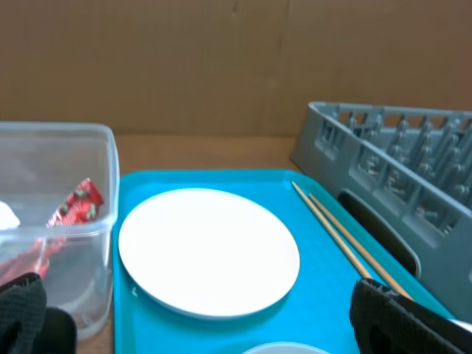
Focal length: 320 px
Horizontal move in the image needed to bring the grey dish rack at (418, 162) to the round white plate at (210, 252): left.
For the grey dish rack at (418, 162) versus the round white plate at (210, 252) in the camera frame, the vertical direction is up.
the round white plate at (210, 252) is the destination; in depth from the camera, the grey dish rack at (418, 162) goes closer
